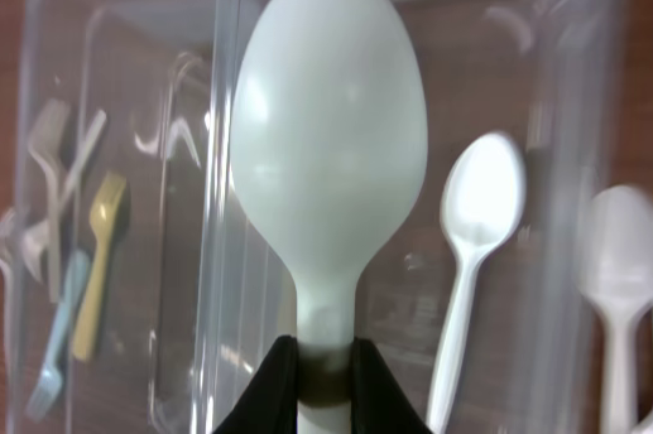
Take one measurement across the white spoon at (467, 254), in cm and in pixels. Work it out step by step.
Physical size ~ 14.4 cm
Opposite edges: (430, 385), (502, 134)
Apparent size = sqrt((502 - 430)**2 + (385 - 134)**2) = 261 px
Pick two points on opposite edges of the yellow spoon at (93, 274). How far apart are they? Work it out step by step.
Physical size ~ 15.9 cm
Opposite edges: (77, 358), (113, 173)
Apparent size = sqrt((113 - 77)**2 + (358 - 173)**2) = 188 px
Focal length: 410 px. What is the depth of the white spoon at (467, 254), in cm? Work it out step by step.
Depth = focal length * physical size / apparent size = 410 * 14.4 / 261 = 22.6 cm
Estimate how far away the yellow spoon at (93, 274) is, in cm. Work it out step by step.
Depth = focal length * physical size / apparent size = 410 * 15.9 / 188 = 34.7 cm
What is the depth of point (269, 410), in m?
0.061
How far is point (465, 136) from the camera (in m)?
0.226
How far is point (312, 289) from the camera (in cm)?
9.0
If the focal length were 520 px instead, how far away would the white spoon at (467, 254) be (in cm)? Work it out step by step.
Depth = focal length * physical size / apparent size = 520 * 14.4 / 261 = 28.7 cm
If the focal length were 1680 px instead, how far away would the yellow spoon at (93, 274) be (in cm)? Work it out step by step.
Depth = focal length * physical size / apparent size = 1680 * 15.9 / 188 = 142.1 cm
